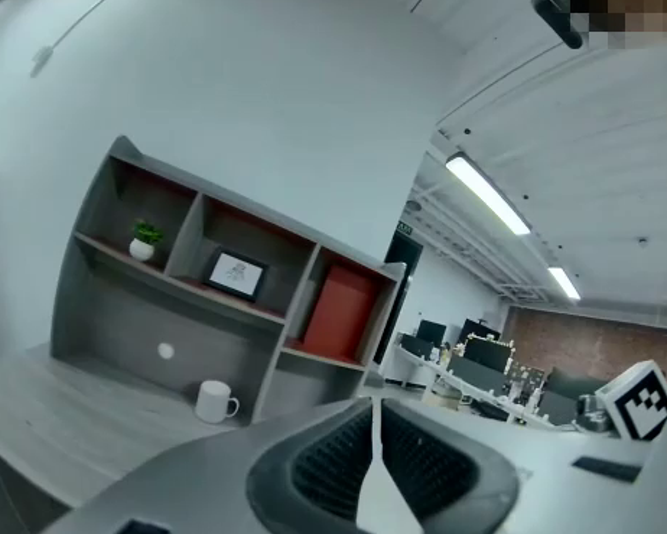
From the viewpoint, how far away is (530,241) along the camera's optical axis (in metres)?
2.13

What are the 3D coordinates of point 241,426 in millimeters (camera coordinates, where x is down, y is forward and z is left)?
(443, 520, 281)

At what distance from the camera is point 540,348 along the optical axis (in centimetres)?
299.7

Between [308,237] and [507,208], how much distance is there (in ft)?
6.39

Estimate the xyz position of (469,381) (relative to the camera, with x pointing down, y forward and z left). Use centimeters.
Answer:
(127.6, 189.3, -148.2)

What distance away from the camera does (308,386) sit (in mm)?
659

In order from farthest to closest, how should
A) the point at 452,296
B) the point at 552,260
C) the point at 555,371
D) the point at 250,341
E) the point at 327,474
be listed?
the point at 452,296, the point at 552,260, the point at 555,371, the point at 250,341, the point at 327,474

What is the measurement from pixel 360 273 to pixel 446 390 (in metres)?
2.61

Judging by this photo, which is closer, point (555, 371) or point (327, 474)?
point (327, 474)

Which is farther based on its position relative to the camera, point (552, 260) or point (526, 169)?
point (552, 260)

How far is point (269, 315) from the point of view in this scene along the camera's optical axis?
1.716 ft

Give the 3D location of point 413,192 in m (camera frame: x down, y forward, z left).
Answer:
(-0.951, 2.534, -0.969)

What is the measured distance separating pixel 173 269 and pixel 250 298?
0.694 ft

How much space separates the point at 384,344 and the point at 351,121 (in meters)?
3.60

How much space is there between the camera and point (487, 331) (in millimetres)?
3667

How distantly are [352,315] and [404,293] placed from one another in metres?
3.31

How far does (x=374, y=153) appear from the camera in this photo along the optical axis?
0.75 m

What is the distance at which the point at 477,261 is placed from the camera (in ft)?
12.15

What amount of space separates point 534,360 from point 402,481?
5.31m

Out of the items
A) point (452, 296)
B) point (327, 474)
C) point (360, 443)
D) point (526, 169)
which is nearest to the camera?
point (327, 474)

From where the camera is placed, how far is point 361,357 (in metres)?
0.62

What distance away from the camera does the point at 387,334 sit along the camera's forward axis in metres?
3.68

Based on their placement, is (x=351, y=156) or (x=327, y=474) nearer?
(x=327, y=474)
